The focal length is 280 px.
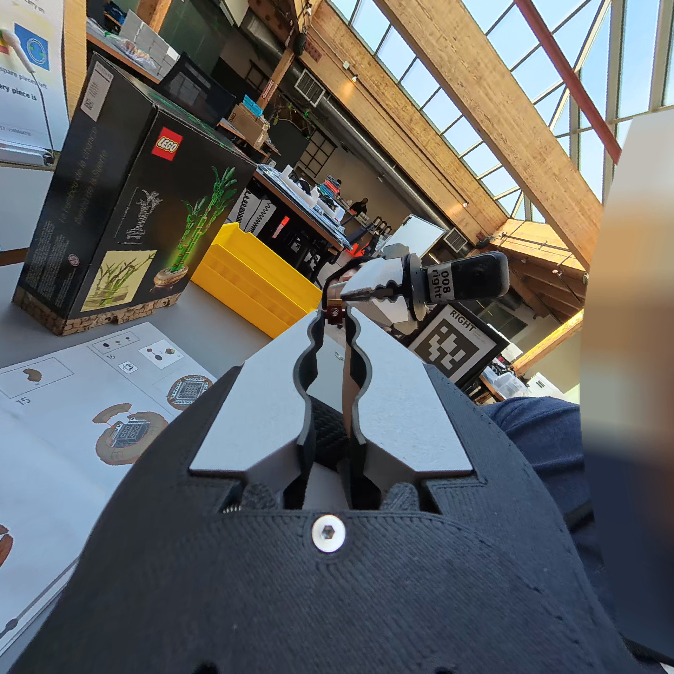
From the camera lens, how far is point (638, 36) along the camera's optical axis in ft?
13.27

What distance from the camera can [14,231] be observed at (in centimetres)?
37.0

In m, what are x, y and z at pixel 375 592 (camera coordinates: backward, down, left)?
(-0.044, 0.039, -0.006)

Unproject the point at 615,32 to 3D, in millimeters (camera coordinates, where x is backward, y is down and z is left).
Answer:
(-4198, -4526, -4140)

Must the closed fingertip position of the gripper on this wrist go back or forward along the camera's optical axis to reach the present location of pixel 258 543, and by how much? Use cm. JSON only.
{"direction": "back", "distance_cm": 10.4}

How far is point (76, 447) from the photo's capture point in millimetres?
251

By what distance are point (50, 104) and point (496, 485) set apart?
0.48 meters

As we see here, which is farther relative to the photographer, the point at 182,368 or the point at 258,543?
the point at 182,368

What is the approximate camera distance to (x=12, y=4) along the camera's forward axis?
0.24 m

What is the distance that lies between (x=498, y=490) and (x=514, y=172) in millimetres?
5224

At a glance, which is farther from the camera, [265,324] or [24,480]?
[265,324]

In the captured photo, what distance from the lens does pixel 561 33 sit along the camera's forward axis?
4.47 meters

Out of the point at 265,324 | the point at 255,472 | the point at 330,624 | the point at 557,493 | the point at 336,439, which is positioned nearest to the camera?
the point at 330,624

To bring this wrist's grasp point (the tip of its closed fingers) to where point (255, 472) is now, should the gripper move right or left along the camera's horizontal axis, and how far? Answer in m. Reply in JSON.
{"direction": "left", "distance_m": 0.018}

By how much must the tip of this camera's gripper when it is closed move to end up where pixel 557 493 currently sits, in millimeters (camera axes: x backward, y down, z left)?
(-157, 186, -243)

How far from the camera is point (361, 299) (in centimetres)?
21.3

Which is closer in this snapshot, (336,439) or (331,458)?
(331,458)

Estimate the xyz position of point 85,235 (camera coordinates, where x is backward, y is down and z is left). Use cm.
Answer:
(-26.7, -9.6, 23.7)

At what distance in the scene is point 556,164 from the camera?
12.880 feet

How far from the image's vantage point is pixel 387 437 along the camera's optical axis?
2.81 inches

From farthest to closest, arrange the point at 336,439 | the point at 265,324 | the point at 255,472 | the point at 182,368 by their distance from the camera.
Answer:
1. the point at 265,324
2. the point at 336,439
3. the point at 182,368
4. the point at 255,472

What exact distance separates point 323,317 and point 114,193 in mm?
247

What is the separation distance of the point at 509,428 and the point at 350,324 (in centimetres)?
38.0

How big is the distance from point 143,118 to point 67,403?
26.4cm

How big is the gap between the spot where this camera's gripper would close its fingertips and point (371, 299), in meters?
0.07

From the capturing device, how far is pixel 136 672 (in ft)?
0.12

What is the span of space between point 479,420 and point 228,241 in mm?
754
